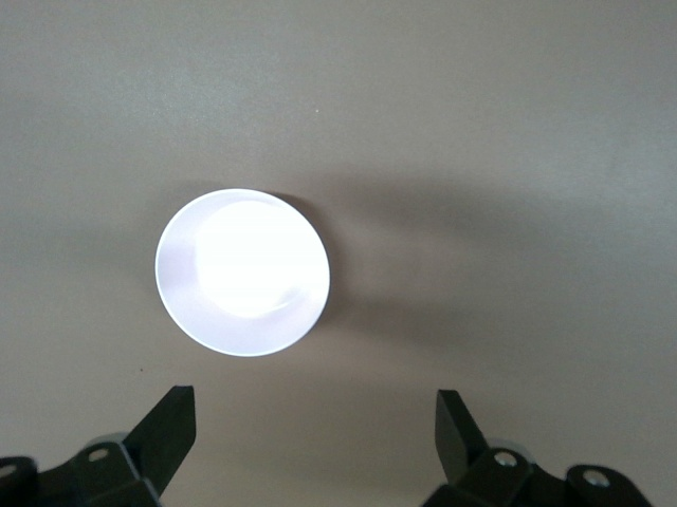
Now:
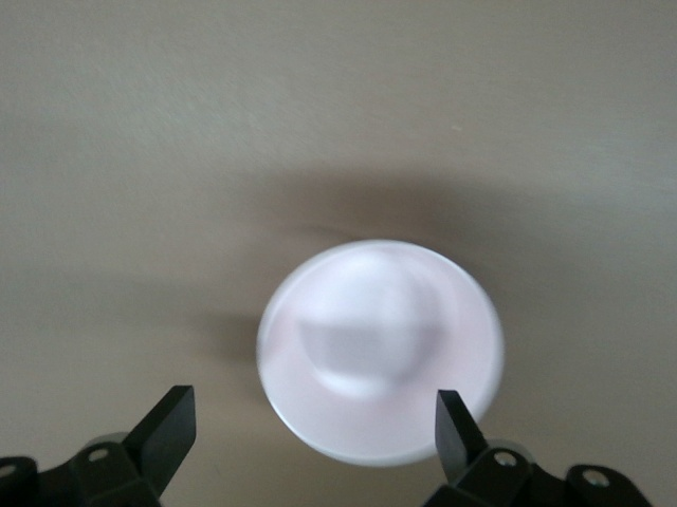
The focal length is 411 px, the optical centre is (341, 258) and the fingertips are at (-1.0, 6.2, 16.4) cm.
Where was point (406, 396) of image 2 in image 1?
[280, 315]
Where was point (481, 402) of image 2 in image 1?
[318, 315]
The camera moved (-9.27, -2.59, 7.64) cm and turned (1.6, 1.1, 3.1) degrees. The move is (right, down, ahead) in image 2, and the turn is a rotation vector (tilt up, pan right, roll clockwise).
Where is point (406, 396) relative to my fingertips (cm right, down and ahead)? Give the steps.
In image 1: (280, 315)
Lens distortion: small
Corrected for the turn = (280, 315) rotated by (-1.6, -1.1, -3.1) degrees = (275, 330)
Disparity in x = 275 − 406 = -131 px
Pixels from centre = 275 − 341 = -66 px
Depth = (focal length × move right − pixels from centre × move ahead) ÷ disparity = (411 × (-9.27) − (-66) × 7.64) ÷ (-131) = (-3809.97 − (-504.24)) ÷ (-131) = -3305.73 ÷ (-131) = 25.2 cm
Right of the camera = (x − centre x) × depth ÷ focal length = (406 − 341) × 25.2 ÷ 411 = 4.0 cm
Down from the camera = (y − centre y) × depth ÷ focal length = (396 − 258) × 25.2 ÷ 411 = 8.5 cm
Offset = (right, down, depth) − fingertips = (4.0, 8.5, 25.2) − (-1.0, 6.2, 16.4) = (5.0, 2.3, 8.8) cm
Between the fingers? no
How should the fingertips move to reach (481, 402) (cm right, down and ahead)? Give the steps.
In image 1: (318, 315)
Lens distortion: small
Corrected for the turn = (318, 315) rotated by (-1.6, -1.1, -3.1) degrees = (313, 328)
Disparity in x = 313 − 481 = -168 px
Pixels from centre = 313 − 341 = -28 px
Depth = (focal length × move right − pixels from centre × move ahead) ÷ disparity = (411 × (-9.27) − (-28) × 7.64) ÷ (-168) = (-3809.97 − (-213.92)) ÷ (-168) = -3596.05 ÷ (-168) = 21.4 cm
Right of the camera = (x − centre x) × depth ÷ focal length = (481 − 341) × 21.4 ÷ 411 = 7.3 cm
Down from the camera = (y − centre y) × depth ÷ focal length = (402 − 258) × 21.4 ÷ 411 = 7.5 cm
Offset = (right, down, depth) − fingertips = (7.3, 7.5, 21.4) − (-1.0, 6.2, 16.4) = (8.3, 1.3, 5.0) cm
Between the fingers? no
